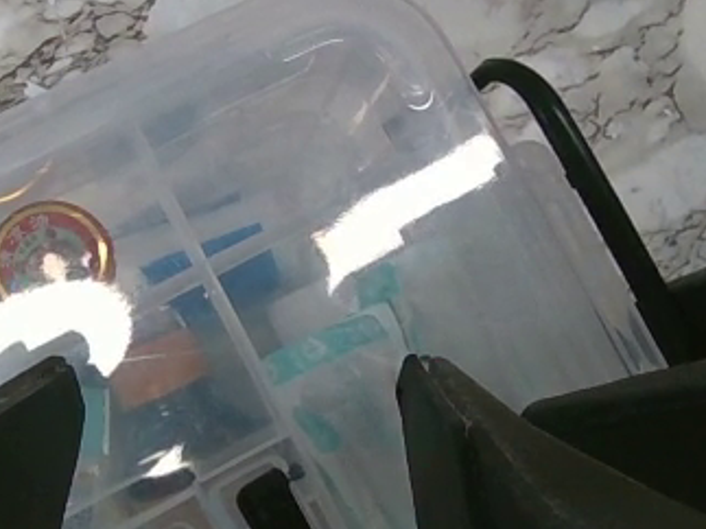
Estimate how far from the lens the spot at x=486, y=248 is. Roughly 16.9 centimeters.
Distance of the spot at x=123, y=344 relative to the spot at x=672, y=335? Roughly 10.8 centimeters.
Please tell me the depth of the spot at x=123, y=344 as seen from the camera. Roughly 15.5 centimeters.
How far is the spot at x=514, y=344 from where the picture was taken? Roughly 17.2 centimeters.
Which is nearer to the camera, would you say: the spot at x=672, y=335 or the spot at x=101, y=390? The spot at x=101, y=390.
What's the camera depth reading for the spot at x=259, y=256? Roughly 16.2 centimeters.
